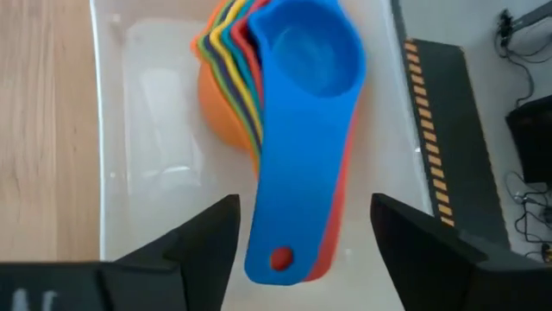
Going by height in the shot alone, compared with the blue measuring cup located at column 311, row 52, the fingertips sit lower.
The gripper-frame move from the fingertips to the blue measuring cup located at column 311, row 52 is 4 millimetres to the right, 56 millimetres up and 31 millimetres forward.
